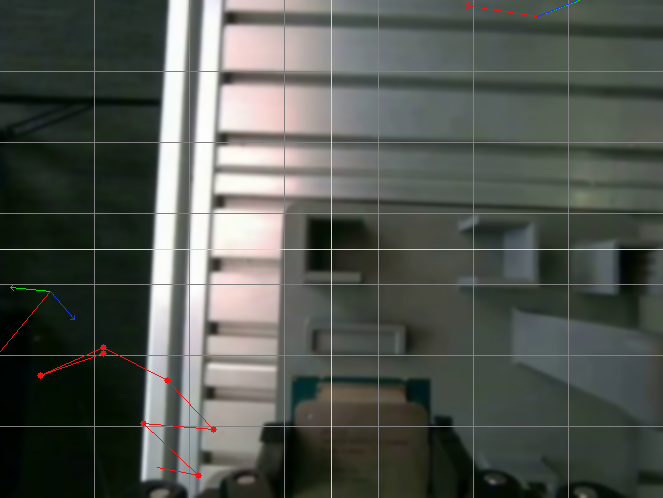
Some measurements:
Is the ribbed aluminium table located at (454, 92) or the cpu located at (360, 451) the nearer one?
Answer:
the cpu
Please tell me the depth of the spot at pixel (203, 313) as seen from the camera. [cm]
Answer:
~30.0 cm
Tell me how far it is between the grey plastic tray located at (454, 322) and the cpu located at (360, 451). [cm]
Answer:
~15.5 cm
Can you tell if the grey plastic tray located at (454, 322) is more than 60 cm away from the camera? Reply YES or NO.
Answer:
NO
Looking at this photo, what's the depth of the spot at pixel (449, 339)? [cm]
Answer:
~28.8 cm
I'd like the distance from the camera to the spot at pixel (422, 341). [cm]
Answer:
~28.8 cm
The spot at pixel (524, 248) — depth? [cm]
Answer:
~26.0 cm
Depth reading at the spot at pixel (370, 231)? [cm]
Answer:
~29.4 cm
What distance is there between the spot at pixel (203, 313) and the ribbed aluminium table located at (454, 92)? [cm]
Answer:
~21.2 cm
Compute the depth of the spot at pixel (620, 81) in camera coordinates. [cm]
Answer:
~30.3 cm
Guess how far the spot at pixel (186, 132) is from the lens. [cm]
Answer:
~30.9 cm
